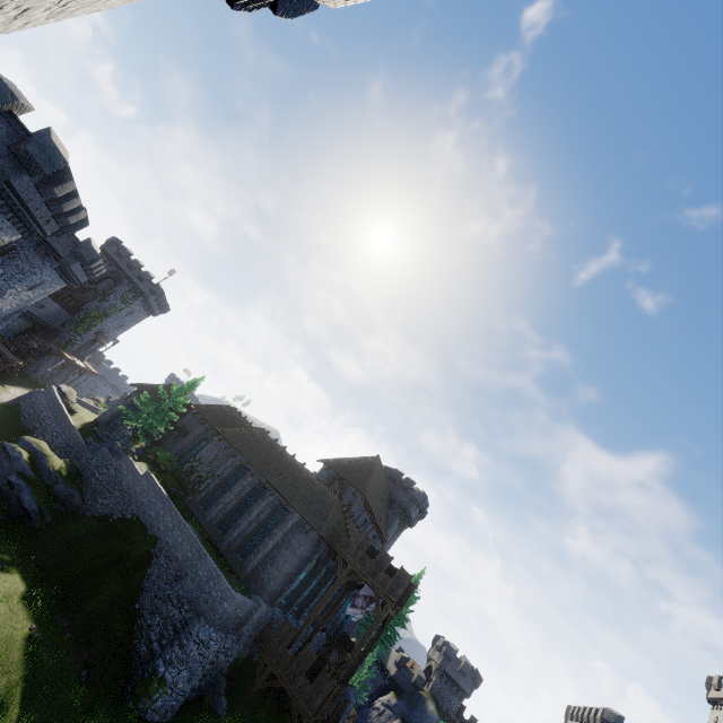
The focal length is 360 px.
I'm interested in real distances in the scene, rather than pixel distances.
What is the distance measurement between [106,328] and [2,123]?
2004 inches

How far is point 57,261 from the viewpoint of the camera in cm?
3419

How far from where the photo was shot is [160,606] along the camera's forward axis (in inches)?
869

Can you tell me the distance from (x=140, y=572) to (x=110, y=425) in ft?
74.9

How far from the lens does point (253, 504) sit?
30.4m

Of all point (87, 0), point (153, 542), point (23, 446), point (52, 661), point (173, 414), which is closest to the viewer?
point (87, 0)

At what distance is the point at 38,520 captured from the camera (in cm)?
2530

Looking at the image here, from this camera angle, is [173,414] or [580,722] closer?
[173,414]

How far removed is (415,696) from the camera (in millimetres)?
52250

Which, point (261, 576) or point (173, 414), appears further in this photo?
point (173, 414)

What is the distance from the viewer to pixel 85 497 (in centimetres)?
2842

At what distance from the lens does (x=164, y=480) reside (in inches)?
1313

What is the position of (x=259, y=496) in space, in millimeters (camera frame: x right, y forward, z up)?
(-8829, 31219, -11658)

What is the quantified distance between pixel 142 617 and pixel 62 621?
157 inches

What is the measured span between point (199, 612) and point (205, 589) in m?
1.23

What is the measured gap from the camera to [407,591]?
2869 centimetres

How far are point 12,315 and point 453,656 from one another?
74023 millimetres

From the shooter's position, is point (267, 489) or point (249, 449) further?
point (249, 449)

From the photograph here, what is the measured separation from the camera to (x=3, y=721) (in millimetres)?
14289

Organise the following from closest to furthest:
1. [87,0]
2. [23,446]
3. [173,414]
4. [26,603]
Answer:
[87,0] < [26,603] < [23,446] < [173,414]

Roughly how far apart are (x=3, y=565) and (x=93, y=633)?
6.32 metres

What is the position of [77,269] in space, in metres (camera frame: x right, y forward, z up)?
(-29.37, 37.38, 9.52)

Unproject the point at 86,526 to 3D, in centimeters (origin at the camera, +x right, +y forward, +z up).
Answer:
(-1970, 2589, -1185)
